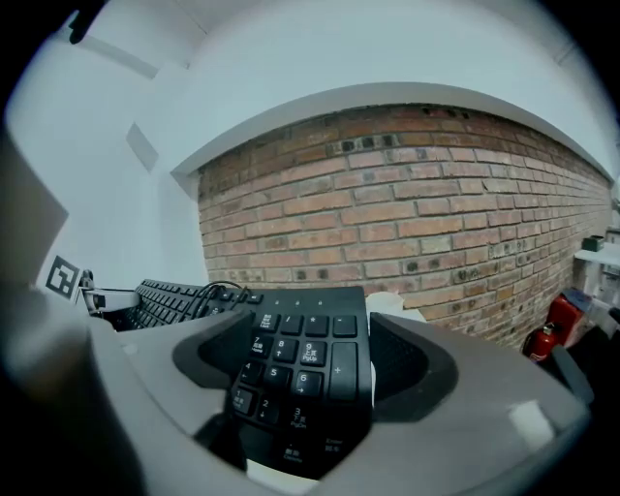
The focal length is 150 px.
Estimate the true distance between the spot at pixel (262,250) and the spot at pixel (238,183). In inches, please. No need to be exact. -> Just about 12 inches.
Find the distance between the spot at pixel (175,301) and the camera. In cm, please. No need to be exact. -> Approximately 12 centimetres.
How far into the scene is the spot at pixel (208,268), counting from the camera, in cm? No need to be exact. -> Close to 64 centimetres.
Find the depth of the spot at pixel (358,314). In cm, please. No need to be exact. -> The depth is 9 centimetres.
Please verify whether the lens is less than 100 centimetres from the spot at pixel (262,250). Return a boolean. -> True
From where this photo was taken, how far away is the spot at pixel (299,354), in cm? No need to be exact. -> Maybe 8 centimetres.
